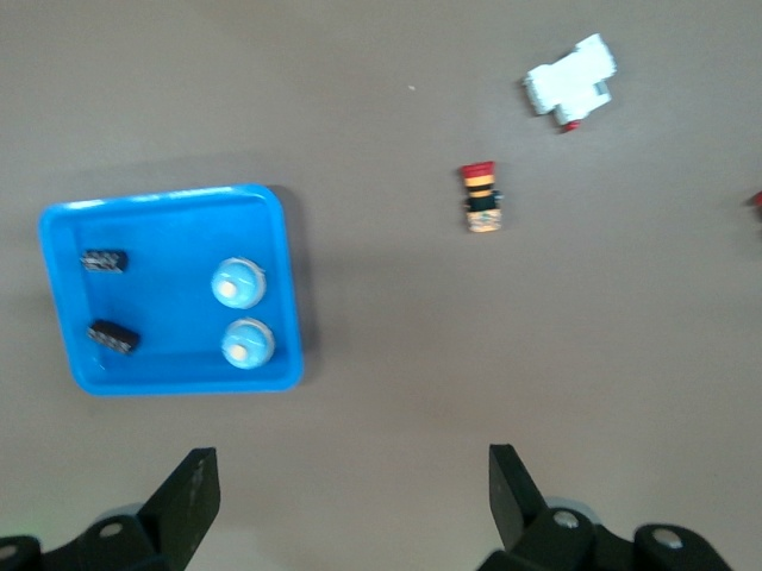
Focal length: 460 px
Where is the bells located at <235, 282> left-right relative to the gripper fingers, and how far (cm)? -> Around 16.6 cm to the left.
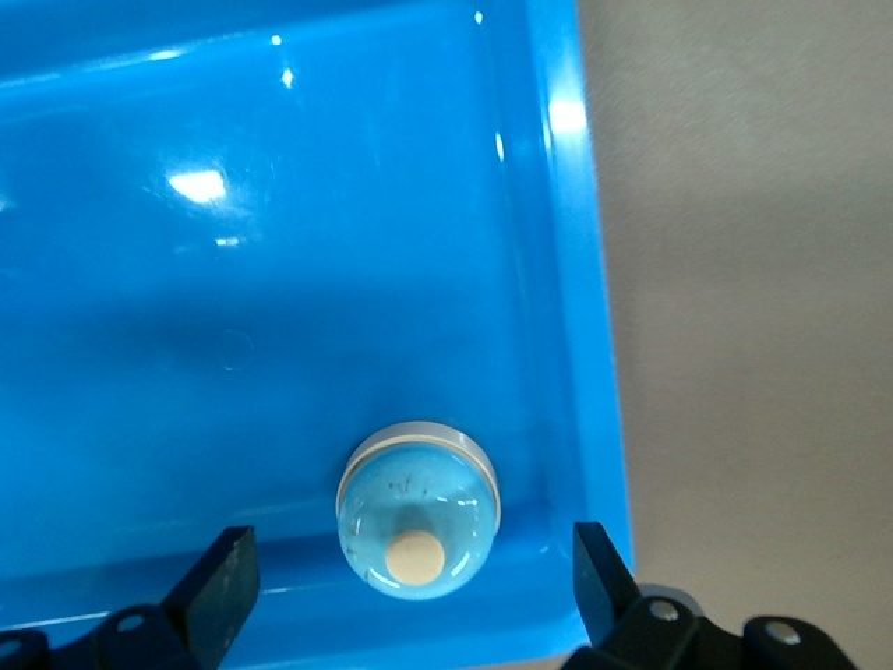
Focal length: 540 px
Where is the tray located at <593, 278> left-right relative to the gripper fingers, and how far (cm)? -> Around 5.7 cm to the right.
